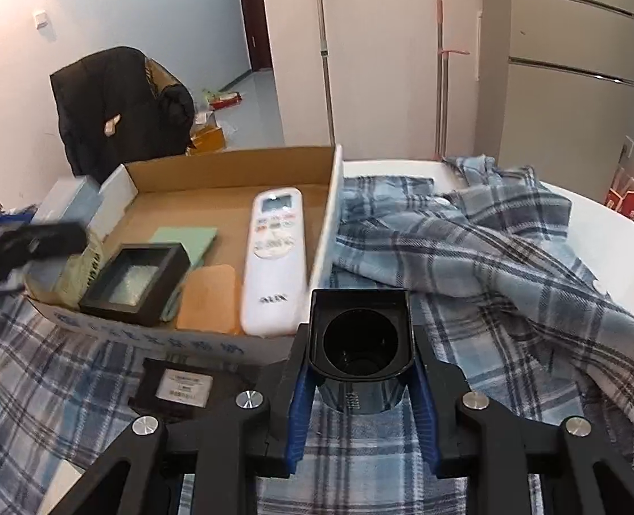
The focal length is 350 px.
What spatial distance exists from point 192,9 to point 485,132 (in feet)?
9.637

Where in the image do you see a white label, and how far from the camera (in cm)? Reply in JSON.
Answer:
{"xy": [177, 388], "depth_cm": 17.6}

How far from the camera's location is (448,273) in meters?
0.194

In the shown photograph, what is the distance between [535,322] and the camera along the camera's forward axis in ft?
0.536

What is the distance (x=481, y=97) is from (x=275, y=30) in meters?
0.975

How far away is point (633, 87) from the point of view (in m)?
0.718

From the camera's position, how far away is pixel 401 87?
4.622 feet

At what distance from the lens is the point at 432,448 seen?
0.066 m

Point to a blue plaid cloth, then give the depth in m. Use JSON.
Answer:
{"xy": [473, 291], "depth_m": 0.189}

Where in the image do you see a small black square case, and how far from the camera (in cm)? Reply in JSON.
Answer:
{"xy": [134, 282], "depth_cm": 24.9}

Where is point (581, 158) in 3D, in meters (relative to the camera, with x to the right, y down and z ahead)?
(0.961, -0.361, 0.977)

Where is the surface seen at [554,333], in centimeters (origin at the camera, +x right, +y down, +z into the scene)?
(12.9, 4.4, 15.7)

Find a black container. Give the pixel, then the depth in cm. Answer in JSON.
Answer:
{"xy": [359, 343], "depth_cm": 11.7}

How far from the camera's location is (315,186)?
31.4cm

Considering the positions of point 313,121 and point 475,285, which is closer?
point 475,285

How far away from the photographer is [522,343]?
0.585 feet

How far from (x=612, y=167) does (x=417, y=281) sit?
1.342 metres

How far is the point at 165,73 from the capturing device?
1231 millimetres

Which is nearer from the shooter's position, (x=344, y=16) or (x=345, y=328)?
(x=345, y=328)

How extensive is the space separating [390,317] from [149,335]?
15.5cm

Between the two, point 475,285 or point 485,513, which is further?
point 475,285
